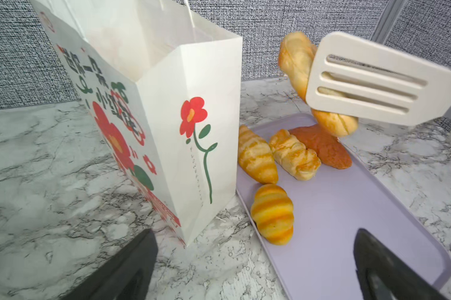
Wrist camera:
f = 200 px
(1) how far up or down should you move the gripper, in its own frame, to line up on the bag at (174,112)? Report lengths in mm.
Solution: The TCP, moving up or down in the gripper's own frame to center on the bag at (174,112), needs to go 21 mm up.
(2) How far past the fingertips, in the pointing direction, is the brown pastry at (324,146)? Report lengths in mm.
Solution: Close to 290 mm.
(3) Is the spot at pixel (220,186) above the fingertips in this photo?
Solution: Yes.
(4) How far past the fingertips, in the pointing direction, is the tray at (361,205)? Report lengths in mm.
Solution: Close to 209 mm.
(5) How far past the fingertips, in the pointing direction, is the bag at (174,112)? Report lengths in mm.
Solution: Close to 96 mm.
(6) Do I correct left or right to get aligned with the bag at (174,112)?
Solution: I'd say left.
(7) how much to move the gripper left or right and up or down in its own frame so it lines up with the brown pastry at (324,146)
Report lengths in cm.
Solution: Move the gripper 15.1 cm right and 13.5 cm down.
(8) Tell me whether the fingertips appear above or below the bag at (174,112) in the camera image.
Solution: In the camera image, the fingertips are below the bag at (174,112).
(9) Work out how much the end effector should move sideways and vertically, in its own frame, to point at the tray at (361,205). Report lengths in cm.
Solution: The sideways and vertical offset from the gripper's axis to the tray at (361,205) is 20.6 cm right and 20.6 cm down.
